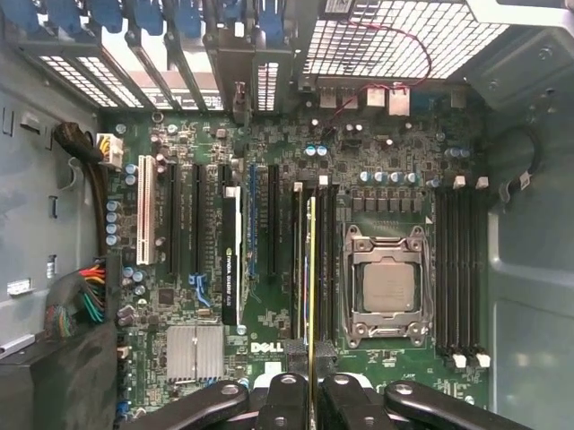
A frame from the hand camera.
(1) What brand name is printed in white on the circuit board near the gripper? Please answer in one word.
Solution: Dell
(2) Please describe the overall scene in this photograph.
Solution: The photograph looks into an open computer case containing a large circuit board with a processor, memory slots and expansion slots. A dark gripper enters from the bottom edge and holds a thin, upright board above a group of slots. Bundled cables are visible on the left, and perforated metal panels line the top.
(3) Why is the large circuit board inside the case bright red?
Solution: The large circuit board is green, not bright red.
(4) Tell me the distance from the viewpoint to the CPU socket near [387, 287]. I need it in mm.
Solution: 295
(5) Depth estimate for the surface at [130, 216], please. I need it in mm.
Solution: 288
